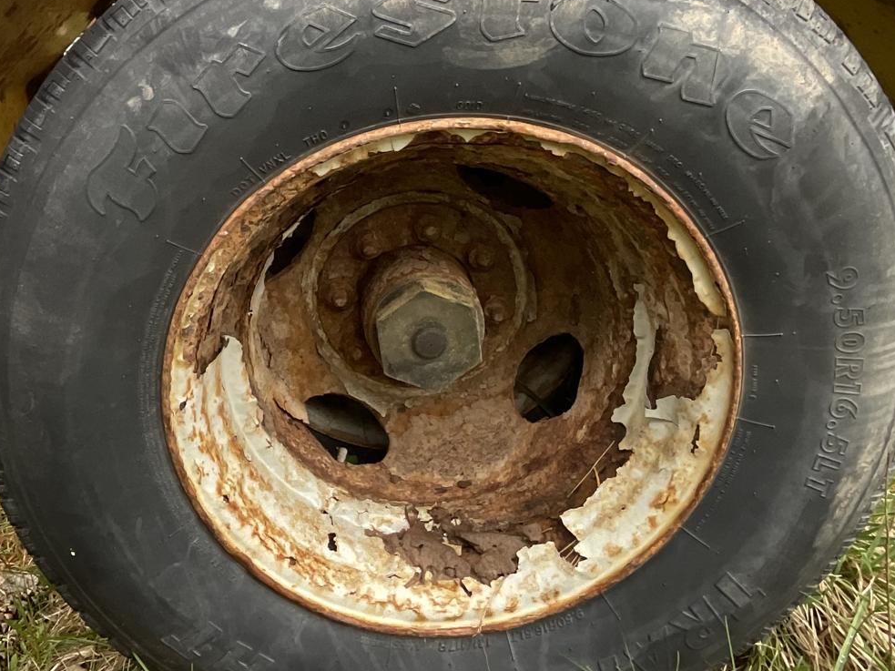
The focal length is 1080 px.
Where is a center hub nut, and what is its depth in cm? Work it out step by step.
Pixel: (422, 318)
Edges: (404, 249), (442, 387)
Apparent span = sqrt((442 - 404)^2 + (387 - 249)^2) = 143 px
Physical span ≈ 12.3 cm
Depth = focal length * physical span / apparent span = 1080 * 12.3 / 143 = 92.9 cm
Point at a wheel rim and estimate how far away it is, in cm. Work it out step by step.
Pixel: (452, 374)
Edges: (167, 429), (730, 320)
Apparent span = sqrt((730 - 167)^2 + (429 - 320)^2) = 573 px
Physical span ≈ 48.6 cm
Depth = focal length * physical span / apparent span = 1080 * 48.6 / 573 = 91.6 cm
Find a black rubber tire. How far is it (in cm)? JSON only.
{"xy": [286, 94], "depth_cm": 74.1}
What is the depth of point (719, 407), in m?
0.813
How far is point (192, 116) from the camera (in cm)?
74.0
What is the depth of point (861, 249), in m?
0.777
